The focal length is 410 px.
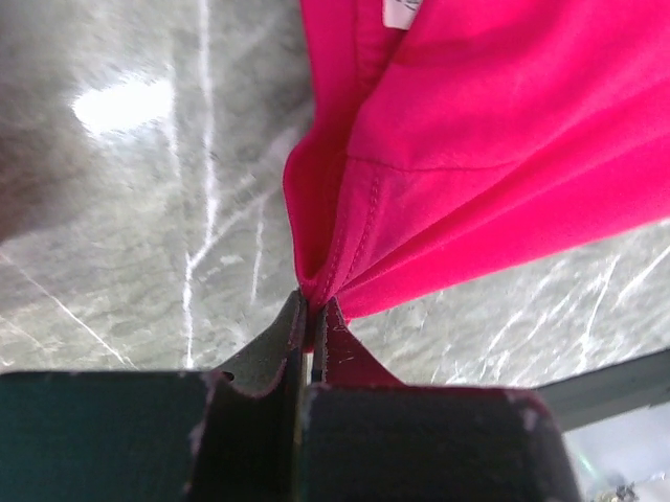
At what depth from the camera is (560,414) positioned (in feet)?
1.30

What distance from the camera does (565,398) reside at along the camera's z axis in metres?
0.38

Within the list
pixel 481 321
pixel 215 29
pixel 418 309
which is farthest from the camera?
pixel 481 321

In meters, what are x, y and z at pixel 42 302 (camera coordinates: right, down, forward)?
(-0.122, 0.021, 0.170)

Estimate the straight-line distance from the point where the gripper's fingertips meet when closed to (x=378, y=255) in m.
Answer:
0.03

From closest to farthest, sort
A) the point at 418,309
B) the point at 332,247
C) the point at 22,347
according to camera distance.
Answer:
the point at 332,247
the point at 22,347
the point at 418,309

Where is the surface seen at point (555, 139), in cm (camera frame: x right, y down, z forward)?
(9.1, -4.7, 16.7)

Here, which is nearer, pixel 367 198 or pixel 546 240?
pixel 367 198

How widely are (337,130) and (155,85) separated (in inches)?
2.40

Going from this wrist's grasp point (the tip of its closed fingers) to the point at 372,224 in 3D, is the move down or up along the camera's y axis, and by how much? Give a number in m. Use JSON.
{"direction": "up", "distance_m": 0.028}

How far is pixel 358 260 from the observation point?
152 millimetres

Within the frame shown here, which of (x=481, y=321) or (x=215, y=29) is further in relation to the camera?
(x=481, y=321)

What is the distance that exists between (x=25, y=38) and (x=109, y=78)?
2.1 centimetres

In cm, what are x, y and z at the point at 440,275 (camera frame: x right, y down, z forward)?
(5.2, 1.1, 19.8)

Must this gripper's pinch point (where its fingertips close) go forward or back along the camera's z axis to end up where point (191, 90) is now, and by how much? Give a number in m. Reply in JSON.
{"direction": "back", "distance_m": 0.019}

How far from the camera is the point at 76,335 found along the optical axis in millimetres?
186

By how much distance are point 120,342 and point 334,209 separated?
12.6 cm

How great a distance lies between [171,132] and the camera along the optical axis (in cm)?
13.8

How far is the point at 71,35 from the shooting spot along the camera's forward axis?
113 mm

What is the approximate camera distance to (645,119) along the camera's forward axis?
17.2cm

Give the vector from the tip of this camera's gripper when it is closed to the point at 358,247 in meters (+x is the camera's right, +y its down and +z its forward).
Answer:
(0.015, -0.020, 0.000)

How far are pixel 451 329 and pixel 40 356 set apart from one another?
8.75 inches

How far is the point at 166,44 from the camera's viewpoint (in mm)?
120

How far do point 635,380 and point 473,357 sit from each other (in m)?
0.22

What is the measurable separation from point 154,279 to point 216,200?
0.05 metres

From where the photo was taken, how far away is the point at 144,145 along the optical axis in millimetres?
138

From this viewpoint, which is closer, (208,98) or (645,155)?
(208,98)
